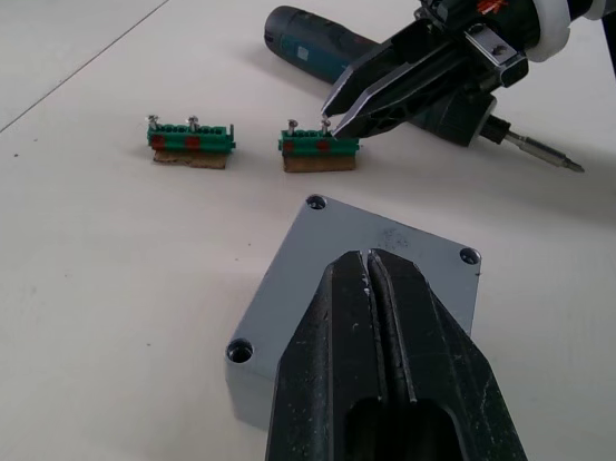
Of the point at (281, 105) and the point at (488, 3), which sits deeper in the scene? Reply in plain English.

Of the pair the point at (281, 105) and the point at (488, 3), the one farther out is the point at (281, 105).

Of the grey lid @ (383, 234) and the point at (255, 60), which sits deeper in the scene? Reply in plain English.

Of the pair the grey lid @ (383, 234) and the point at (255, 60), the one farther out is the point at (255, 60).

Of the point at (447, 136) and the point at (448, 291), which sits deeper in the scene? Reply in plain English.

Of the pair the point at (447, 136) and the point at (448, 291), the one farther out is the point at (447, 136).

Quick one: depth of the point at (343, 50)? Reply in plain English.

The z-distance from the camera to the point at (343, 50) is 29.1 cm.

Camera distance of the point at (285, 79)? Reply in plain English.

Along the camera's viewing axis, the point at (285, 79) is 31.9 cm out.

